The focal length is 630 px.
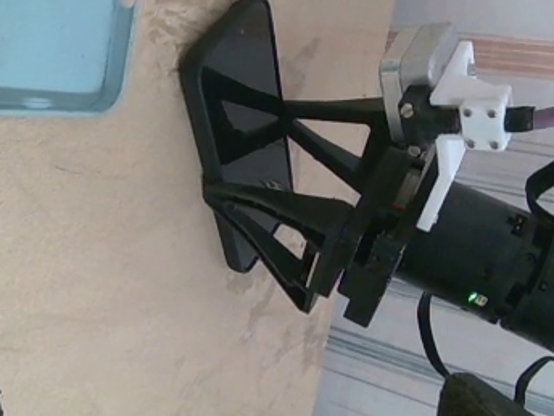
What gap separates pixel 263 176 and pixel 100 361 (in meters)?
0.14

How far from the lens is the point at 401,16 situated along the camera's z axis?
0.62 metres

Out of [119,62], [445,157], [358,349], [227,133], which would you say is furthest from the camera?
[358,349]

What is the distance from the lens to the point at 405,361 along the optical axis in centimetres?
63.2

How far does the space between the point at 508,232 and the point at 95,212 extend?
0.611 feet

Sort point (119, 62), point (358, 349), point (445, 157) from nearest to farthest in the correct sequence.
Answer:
point (119, 62) → point (445, 157) → point (358, 349)

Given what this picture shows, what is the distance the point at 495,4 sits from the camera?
1.912 ft

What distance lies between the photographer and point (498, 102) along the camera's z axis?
0.794 ft

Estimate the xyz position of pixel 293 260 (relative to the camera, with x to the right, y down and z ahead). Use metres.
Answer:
(0.008, 0.026, 0.321)

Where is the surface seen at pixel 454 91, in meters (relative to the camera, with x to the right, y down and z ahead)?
(0.069, -0.046, 0.254)

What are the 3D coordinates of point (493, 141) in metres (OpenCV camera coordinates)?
(0.082, -0.026, 0.247)

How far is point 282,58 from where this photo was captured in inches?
14.79

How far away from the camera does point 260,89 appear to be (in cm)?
33.8

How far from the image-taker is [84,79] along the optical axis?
0.23m

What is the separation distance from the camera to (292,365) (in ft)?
1.69

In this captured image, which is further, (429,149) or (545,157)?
(545,157)

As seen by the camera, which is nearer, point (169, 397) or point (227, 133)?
point (227, 133)

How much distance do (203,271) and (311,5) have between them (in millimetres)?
182

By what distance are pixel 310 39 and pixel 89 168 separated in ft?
0.69

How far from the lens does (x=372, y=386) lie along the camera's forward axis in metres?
0.65

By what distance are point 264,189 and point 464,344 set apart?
0.37m

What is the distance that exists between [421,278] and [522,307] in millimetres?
46

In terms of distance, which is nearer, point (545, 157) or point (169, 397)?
point (169, 397)
